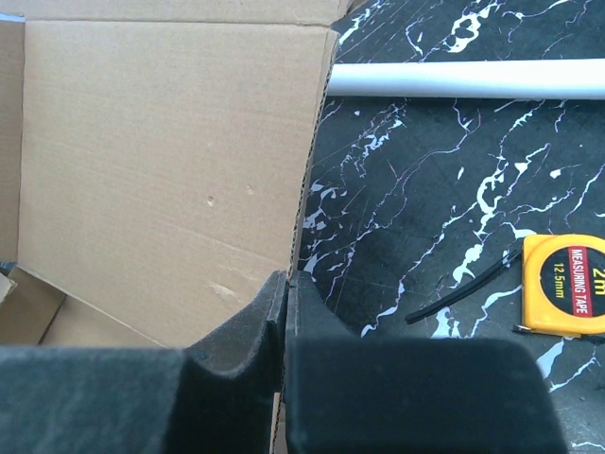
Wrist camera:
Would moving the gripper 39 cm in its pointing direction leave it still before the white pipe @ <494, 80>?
no
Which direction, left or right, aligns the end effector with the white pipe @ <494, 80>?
right
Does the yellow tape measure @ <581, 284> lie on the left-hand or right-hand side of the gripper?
right
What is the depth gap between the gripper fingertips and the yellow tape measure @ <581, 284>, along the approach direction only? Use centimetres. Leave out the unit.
3.5
